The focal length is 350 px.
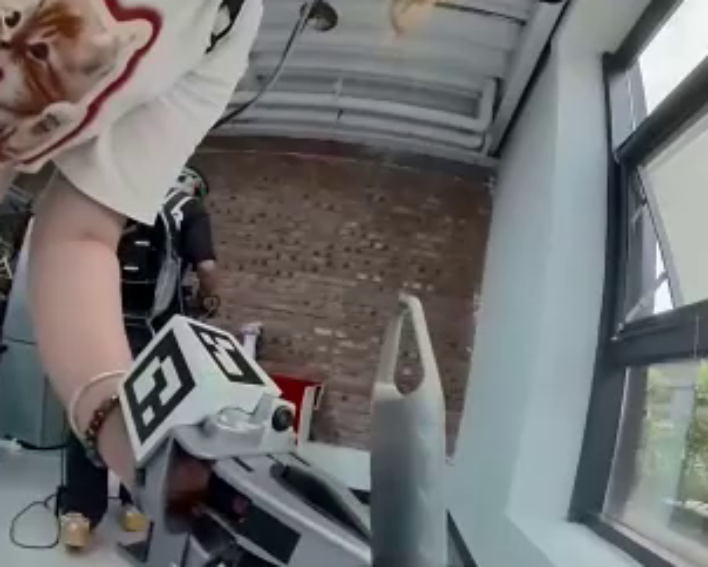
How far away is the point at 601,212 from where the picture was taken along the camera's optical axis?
1.322 m

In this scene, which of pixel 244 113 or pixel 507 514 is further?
pixel 244 113

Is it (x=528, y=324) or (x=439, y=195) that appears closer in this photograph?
(x=528, y=324)

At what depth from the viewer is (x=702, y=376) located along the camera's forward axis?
0.702 meters

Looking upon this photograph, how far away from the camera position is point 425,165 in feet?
9.094

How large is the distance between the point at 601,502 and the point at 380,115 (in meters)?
2.614

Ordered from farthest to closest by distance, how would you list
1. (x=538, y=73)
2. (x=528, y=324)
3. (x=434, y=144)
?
(x=434, y=144), (x=538, y=73), (x=528, y=324)

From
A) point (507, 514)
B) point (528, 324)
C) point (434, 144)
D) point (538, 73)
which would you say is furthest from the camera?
point (434, 144)

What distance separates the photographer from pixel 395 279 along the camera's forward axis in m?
2.506

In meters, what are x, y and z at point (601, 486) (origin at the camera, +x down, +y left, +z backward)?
(0.696, -0.902, -0.946)

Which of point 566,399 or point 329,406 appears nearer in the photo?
point 566,399

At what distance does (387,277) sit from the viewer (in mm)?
2514

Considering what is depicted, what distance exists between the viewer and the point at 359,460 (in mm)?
2145

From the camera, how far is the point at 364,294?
2.491 meters

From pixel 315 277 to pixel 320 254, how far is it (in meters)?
0.174

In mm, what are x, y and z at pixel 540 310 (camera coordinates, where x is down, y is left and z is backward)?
(75, -707, -1252)

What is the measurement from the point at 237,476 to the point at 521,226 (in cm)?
187.7

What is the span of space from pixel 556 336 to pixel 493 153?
2037mm

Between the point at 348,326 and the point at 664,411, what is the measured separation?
1.916 meters

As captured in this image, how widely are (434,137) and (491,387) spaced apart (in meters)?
1.797

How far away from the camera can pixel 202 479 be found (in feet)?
0.600

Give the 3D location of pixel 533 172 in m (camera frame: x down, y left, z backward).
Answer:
(-0.610, -0.883, -1.721)

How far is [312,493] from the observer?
0.198 meters
